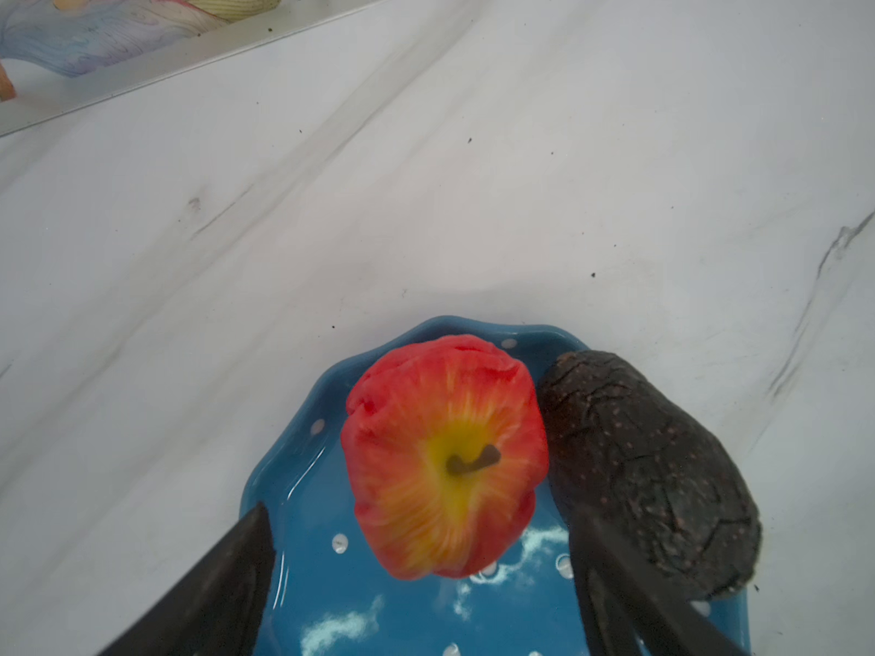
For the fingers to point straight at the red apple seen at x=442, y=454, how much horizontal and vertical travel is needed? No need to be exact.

5mm to the right, 15mm up

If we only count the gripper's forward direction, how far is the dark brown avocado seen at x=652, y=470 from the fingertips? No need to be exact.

14mm

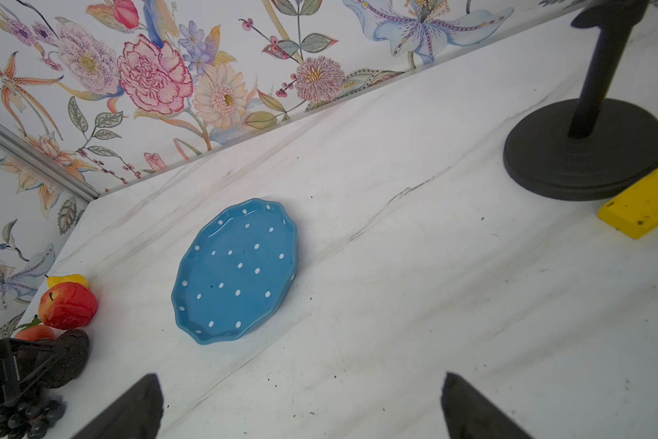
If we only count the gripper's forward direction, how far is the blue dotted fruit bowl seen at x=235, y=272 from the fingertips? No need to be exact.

259mm

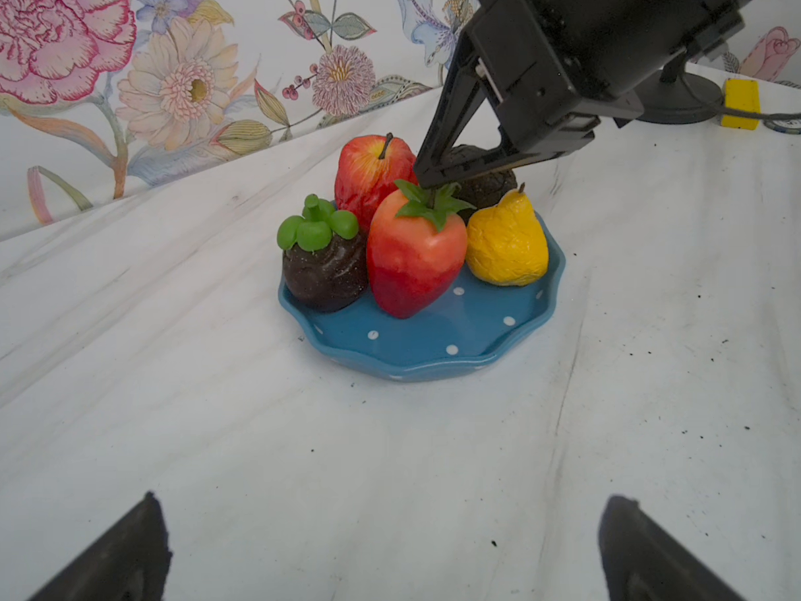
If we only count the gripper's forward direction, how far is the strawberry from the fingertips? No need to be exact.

167mm

